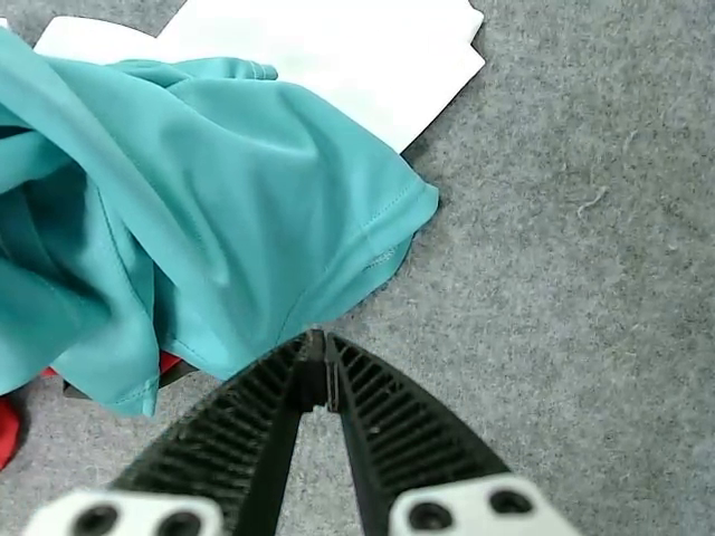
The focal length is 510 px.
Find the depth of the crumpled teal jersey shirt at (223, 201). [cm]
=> Its depth is about 18.0 cm.
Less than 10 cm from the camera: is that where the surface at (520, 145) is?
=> no
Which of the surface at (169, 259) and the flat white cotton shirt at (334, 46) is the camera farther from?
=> My answer is the flat white cotton shirt at (334, 46).
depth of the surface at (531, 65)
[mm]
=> It's about 259 mm away.
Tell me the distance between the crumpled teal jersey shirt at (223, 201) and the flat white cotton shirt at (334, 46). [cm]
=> 11.7 cm
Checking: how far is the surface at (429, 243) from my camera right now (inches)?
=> About 10.7 in from the camera.
